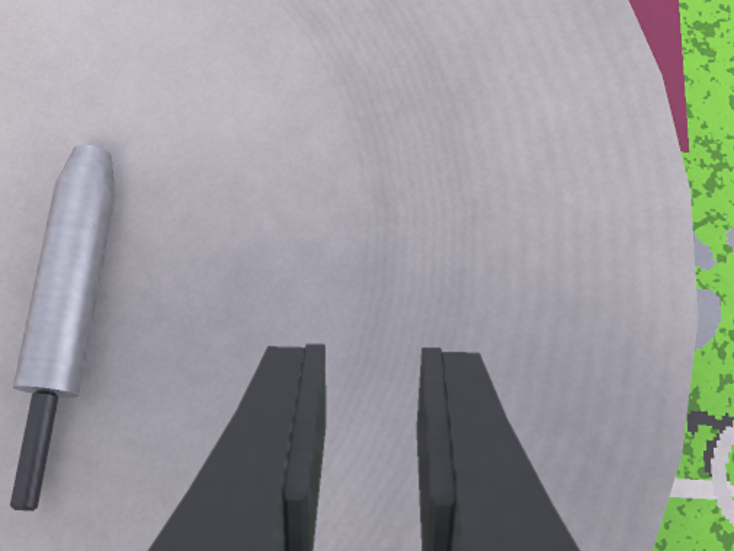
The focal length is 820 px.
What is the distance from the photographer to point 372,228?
0.143m

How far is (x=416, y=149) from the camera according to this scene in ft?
0.475

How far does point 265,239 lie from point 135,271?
0.023 metres

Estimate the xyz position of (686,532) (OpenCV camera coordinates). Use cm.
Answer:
(5.3, 4.2, 13.5)

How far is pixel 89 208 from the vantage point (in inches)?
5.21

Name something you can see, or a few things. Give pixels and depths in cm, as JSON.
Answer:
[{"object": "plug", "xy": [61, 307], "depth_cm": 12.7}, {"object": "plate", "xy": [239, 227], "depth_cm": 14.2}]

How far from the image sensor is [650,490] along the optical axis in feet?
0.397

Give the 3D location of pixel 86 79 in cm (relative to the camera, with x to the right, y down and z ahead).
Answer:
(-5.1, -3.6, 14.9)

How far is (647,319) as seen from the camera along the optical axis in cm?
13.0

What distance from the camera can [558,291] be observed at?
13.3cm

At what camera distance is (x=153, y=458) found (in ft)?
0.427

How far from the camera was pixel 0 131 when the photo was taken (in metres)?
0.146

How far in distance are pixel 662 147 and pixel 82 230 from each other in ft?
0.317
